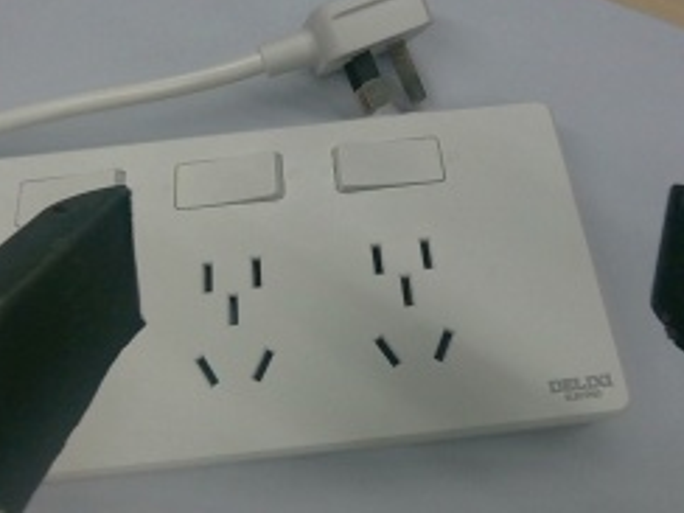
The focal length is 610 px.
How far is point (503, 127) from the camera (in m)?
0.172
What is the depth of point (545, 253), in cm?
15.6
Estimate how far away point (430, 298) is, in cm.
15.2
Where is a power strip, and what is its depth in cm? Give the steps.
Location: (374, 312)
Edge pixels: (169, 143), (202, 460)
Span in the image = sqrt((202 - 169)^2 + (460 - 143)^2) = 319 px
Actual span ≈ 8.4 cm
Depth = focal length * actual span / span in the image = 610 * 8.4 / 319 = 16.1 cm
